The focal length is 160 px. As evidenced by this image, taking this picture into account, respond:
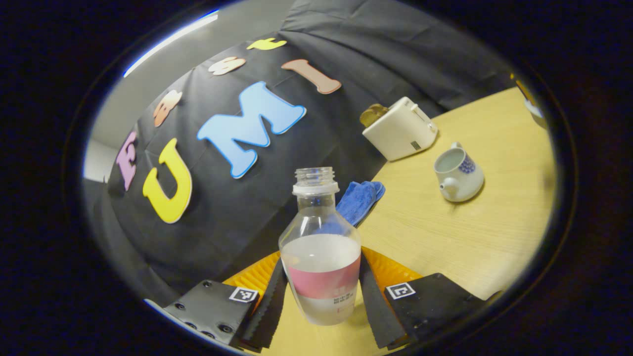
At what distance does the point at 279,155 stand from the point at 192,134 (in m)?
0.406

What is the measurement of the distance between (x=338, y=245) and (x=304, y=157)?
0.463m

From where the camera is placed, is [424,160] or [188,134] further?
[188,134]

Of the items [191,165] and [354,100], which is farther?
[354,100]

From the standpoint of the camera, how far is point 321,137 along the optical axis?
0.547 metres

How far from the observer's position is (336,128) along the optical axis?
0.560 meters

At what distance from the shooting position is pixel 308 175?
0.106m

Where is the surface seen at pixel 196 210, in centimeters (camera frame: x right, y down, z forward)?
(-44.9, 12.5, 45.4)

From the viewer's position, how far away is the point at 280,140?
0.523 metres

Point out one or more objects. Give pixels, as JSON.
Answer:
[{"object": "clear water bottle", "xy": [321, 267]}, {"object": "white teapot", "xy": [457, 173]}]

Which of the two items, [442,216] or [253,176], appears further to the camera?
[253,176]

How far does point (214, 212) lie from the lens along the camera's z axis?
18.40 inches

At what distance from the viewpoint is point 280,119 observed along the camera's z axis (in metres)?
0.524

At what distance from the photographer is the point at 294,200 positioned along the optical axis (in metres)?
0.518

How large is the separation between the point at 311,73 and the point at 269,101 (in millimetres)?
261

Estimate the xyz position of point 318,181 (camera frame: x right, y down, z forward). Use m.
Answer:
(0.001, 0.001, 0.105)

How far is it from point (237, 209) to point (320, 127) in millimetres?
442

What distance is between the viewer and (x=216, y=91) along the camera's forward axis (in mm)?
497
